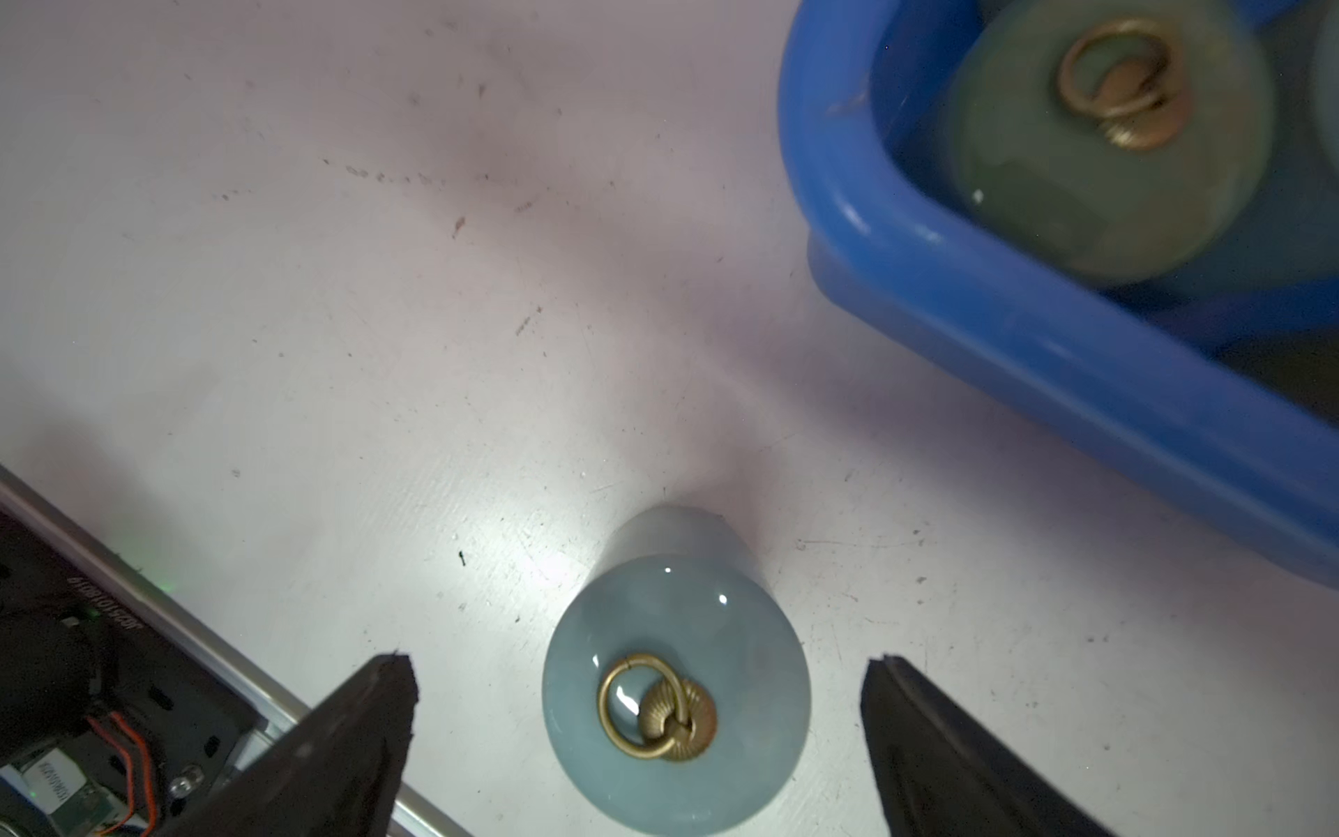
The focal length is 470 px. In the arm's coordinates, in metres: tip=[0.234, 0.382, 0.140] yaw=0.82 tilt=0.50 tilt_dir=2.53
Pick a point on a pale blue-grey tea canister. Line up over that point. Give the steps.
Pale blue-grey tea canister: pixel (675, 696)
Spot straight below the gripper: (660, 617)
Gap right in the image ≈ 0.005 m
Gap up in the image ≈ -0.017 m
Image right, in the arm's axes = (cos(yaw), sin(yaw)) = (cos(0.82), sin(0.82)) = (0.682, 0.731)
Image up, in the arm's axes = (-sin(yaw), cos(yaw)) = (-0.731, 0.682)
Move = gap right × image right + gap up × image up = 0.005 × (0.682, 0.731) + (-0.017) × (-0.731, 0.682) = (0.016, -0.008) m
New position = tip + move = (0.234, 0.382) + (0.016, -0.008) = (0.250, 0.374) m
Length of the move = √(0.016² + (-0.008)²) = 0.018 m
Already lined up (within 0.02 m)? 0.018 < 0.02, so yes
